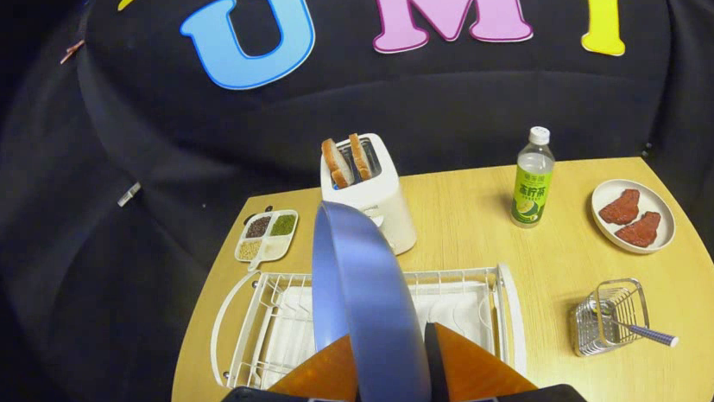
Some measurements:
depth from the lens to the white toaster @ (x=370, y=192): 41.5 centimeters.
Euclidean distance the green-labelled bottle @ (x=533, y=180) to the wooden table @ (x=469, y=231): 17.1 centimeters.
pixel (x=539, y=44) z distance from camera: 44.5 centimeters.
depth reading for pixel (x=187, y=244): 87.5 centimeters.
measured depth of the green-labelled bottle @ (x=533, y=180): 38.3 centimeters.
